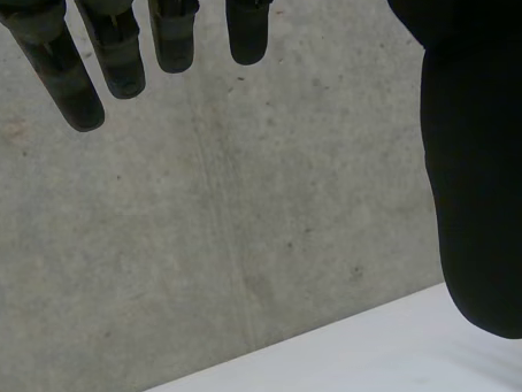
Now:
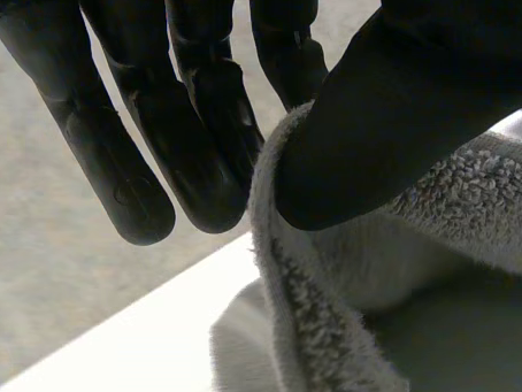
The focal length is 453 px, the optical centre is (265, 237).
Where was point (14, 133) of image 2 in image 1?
[17, 217]
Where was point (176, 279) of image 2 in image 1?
out of view
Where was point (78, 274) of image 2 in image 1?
[33, 371]
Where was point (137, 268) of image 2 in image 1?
[96, 377]
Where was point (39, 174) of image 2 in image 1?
[29, 261]
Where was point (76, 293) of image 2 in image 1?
[23, 391]
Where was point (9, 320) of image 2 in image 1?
out of view
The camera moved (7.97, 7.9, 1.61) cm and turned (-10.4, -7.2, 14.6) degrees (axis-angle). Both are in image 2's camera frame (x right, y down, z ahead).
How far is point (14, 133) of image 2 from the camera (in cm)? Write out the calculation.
In image 1: (17, 217)
Lens distortion: small
With the camera's turn undone = (17, 217) rotated by (10.4, 7.2, -14.6) degrees = (76, 192)
Shift in x = 76 - 14 = 62 px
Pixels from centre = 76 - 265 = -189 px
Depth = (focal length * move right - pixels from centre * move ahead) / shift = (453 * 7.97 - (-189) * 1.61) / 62 = (3610.41 - (-304.29)) / 62 = 3914.7 / 62 = 63.1 cm
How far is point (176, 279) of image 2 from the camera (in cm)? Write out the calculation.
In image 1: out of view, so can't triangulate
Depth ~ 69.7 cm
